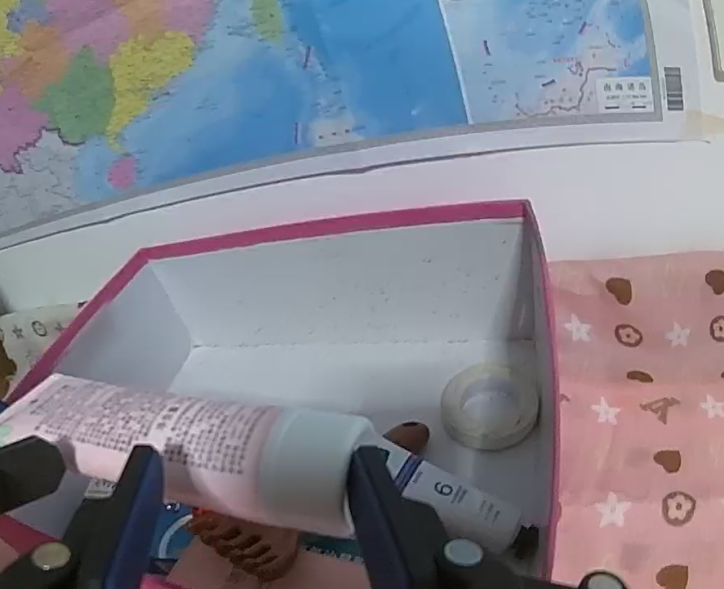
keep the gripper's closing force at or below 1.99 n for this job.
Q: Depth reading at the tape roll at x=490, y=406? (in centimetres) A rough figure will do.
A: 29cm
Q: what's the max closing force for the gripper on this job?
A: 1.99 n
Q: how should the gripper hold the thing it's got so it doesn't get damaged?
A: firmly but without squeezing hard
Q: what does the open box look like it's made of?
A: cardboard, by the look of it
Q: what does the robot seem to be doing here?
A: it seems to be moving a pale pink tube into or out of an open box.
